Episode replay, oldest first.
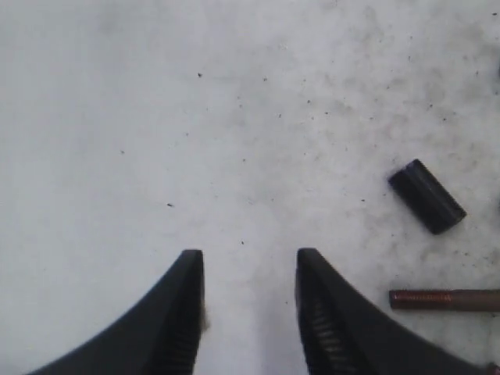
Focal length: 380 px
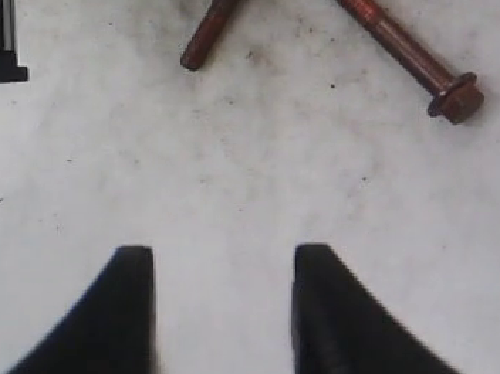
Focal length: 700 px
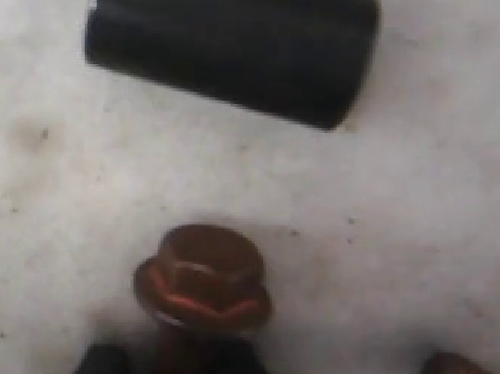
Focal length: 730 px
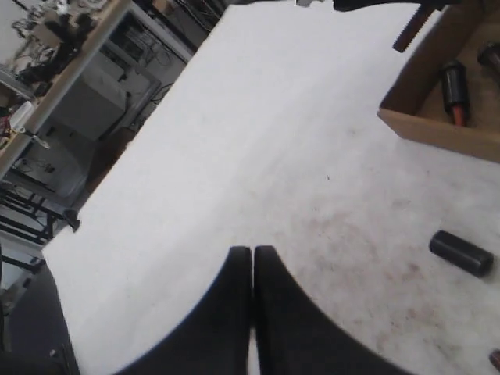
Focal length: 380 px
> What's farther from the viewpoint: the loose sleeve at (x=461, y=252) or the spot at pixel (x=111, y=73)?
spot at pixel (x=111, y=73)
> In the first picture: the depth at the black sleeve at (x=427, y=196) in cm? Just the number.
17.6
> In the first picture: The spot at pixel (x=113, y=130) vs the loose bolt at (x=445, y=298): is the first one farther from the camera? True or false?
True.
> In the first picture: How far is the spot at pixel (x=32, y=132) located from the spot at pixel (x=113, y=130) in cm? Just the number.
5.1
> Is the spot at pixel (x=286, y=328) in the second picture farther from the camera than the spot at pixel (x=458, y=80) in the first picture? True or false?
True.
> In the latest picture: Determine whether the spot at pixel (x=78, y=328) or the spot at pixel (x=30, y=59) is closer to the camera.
spot at pixel (x=78, y=328)
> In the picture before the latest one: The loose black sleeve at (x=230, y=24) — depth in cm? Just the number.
8.7
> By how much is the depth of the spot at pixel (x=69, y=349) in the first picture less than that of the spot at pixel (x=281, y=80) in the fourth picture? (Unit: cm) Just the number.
29.3
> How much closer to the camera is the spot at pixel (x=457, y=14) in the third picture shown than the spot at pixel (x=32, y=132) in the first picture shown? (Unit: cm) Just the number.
12.8
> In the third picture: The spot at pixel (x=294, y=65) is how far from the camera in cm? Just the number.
8.8
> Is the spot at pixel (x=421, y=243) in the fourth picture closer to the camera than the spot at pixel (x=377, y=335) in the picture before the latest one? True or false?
False.
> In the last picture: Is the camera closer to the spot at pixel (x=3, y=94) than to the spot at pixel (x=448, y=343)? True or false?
False.
